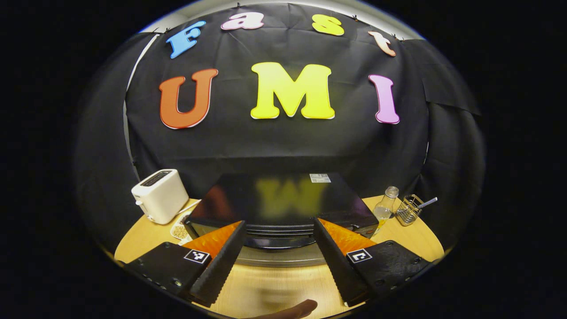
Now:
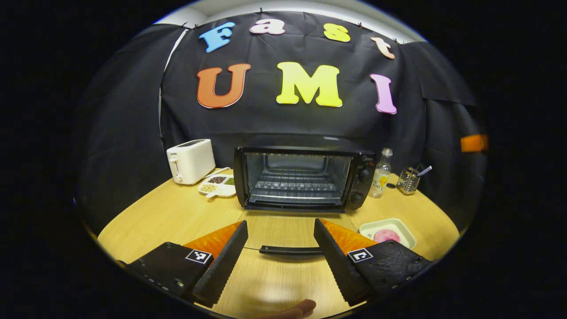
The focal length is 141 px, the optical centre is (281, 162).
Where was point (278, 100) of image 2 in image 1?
[253, 114]
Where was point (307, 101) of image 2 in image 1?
[290, 113]
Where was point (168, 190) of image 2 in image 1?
[145, 228]
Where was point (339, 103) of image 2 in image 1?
[331, 114]
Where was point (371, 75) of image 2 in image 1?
[370, 76]
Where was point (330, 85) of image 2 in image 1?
[319, 90]
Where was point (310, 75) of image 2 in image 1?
[293, 78]
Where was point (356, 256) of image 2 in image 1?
on the gripper
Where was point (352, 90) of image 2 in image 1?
[347, 96]
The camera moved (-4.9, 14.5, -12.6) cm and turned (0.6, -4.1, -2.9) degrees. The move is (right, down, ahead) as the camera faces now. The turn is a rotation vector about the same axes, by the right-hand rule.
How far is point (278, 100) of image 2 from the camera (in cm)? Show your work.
Match in image 1: (253, 114)
Lens distortion: too large to triangulate
Estimated depth ≈ 66.8 cm
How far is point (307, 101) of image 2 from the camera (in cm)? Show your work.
Match in image 1: (290, 113)
Lens distortion: too large to triangulate
Estimated depth ≈ 66.9 cm
